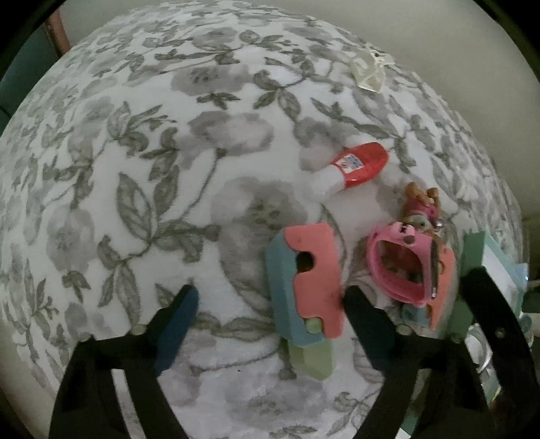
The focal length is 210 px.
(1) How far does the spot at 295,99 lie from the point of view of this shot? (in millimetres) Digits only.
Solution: 157
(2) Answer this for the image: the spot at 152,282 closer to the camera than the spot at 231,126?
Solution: yes
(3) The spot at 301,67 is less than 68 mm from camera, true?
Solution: no
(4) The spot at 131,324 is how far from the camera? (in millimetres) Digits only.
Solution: 109
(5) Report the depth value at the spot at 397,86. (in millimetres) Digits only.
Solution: 191
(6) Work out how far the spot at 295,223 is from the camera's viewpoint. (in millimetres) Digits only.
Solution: 136
